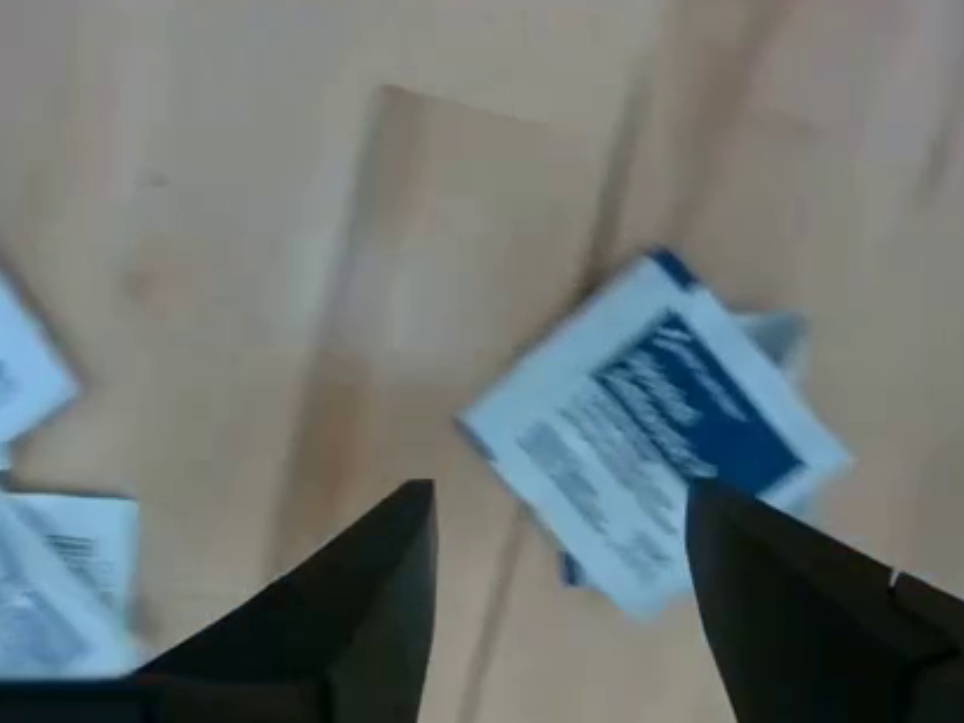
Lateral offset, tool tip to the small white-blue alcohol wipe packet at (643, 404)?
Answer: Right: 0.5 inches.
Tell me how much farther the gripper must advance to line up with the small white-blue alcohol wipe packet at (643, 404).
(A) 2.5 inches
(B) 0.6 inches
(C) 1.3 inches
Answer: (C) 1.3 inches
